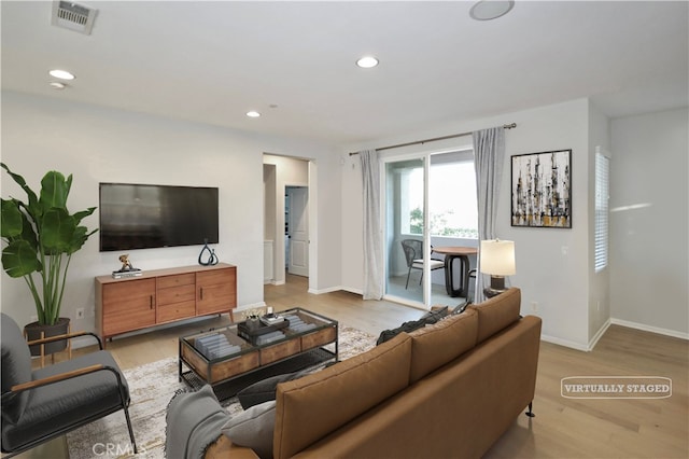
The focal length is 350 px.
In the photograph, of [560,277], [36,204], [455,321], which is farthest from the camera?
[560,277]

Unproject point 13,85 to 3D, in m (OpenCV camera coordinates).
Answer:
(-3.06, -1.33, 3.25)

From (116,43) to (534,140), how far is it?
406cm

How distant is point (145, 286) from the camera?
3.83 metres

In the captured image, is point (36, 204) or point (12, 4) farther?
point (36, 204)

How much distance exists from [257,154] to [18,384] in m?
3.88

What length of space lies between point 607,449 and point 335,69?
325cm

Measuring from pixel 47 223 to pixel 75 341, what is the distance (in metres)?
1.43

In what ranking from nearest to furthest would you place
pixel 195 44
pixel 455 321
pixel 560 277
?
pixel 455 321 → pixel 195 44 → pixel 560 277

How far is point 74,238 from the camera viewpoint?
3.39 metres

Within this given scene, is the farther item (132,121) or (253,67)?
(132,121)

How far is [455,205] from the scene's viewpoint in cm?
625

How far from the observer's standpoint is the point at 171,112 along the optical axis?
4117mm

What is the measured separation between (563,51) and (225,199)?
13.5 feet

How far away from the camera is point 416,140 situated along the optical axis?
5160 mm

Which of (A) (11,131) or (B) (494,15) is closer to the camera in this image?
(B) (494,15)

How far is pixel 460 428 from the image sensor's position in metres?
1.70

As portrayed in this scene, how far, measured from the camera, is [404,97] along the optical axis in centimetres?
361

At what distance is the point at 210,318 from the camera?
475 centimetres

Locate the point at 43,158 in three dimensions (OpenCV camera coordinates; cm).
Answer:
(-307, -72, 359)

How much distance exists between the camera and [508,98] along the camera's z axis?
3639 millimetres

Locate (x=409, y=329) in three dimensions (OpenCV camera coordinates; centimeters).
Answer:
(40, 62, 217)

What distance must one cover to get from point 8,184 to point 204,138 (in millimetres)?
2036
